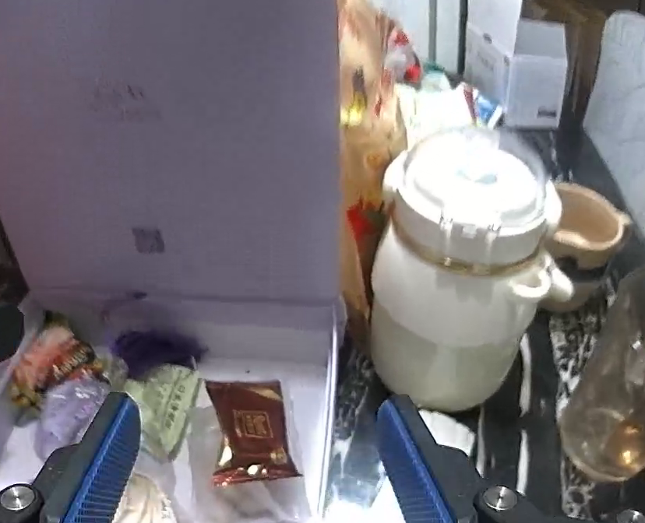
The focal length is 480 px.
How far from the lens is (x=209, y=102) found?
21.8 centimetres

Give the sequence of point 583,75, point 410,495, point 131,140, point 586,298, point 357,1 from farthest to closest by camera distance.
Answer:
1. point 583,75
2. point 586,298
3. point 131,140
4. point 357,1
5. point 410,495

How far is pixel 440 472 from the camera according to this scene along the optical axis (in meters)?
0.085

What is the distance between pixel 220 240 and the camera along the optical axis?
10.44 inches

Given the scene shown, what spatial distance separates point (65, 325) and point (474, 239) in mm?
274

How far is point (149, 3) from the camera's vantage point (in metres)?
0.188

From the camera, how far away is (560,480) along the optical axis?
24.9cm

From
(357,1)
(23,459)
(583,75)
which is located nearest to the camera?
(357,1)

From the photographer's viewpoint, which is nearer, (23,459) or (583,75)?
(23,459)

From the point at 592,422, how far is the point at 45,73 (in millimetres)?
359

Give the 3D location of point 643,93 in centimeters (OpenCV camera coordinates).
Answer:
(44.1, -22.4, 51.5)

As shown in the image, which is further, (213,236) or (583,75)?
(583,75)

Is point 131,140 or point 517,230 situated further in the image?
point 131,140

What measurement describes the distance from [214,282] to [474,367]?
16.0cm

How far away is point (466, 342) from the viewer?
9.35 inches

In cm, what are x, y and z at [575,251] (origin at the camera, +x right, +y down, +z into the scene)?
(18.1, -0.8, 30.8)

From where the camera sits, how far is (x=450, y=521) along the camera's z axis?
2.79 inches

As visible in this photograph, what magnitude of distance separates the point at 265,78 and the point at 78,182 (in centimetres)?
12.6

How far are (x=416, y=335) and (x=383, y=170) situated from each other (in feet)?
0.299

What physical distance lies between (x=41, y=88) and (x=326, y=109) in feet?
0.501

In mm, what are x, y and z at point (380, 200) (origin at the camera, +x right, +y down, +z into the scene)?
(32, -34, 264)

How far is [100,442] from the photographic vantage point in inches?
3.38

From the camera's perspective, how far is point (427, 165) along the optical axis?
0.229 m
